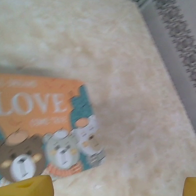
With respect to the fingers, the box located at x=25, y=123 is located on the left.
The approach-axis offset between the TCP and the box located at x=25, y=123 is 0.121 m.
